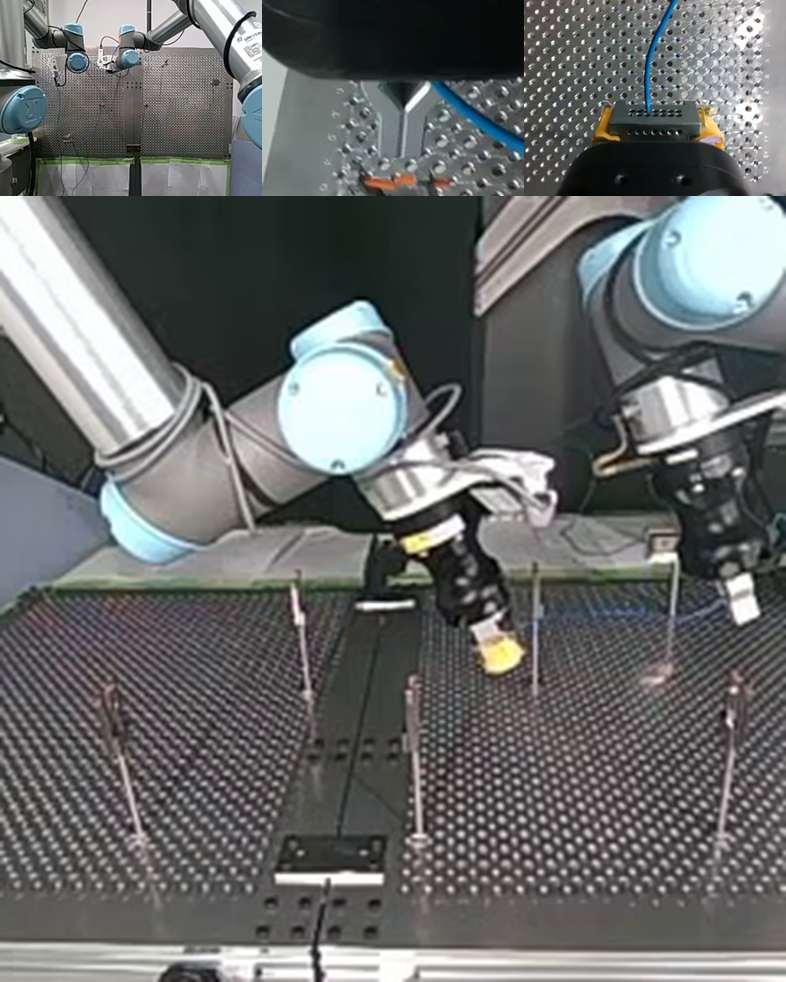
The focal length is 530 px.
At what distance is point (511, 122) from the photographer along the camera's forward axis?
37.9cm

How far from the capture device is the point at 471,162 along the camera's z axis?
1.218ft

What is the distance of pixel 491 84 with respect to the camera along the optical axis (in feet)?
1.299

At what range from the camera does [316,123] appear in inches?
16.04

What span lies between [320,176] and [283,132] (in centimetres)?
4.9

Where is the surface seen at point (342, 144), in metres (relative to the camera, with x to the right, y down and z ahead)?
(-0.038, 0.035, 0.396)

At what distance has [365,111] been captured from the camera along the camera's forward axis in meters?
0.406

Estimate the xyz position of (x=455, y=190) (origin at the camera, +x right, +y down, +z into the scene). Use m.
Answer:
(0.043, 0.063, 0.365)

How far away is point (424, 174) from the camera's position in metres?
0.374

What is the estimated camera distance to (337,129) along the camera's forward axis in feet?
1.320

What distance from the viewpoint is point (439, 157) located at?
0.377m

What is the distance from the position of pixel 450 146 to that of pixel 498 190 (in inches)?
1.78

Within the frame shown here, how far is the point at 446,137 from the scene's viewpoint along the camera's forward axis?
0.384 meters

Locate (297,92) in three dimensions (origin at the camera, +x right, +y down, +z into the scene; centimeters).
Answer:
(-7.7, -0.4, 42.3)
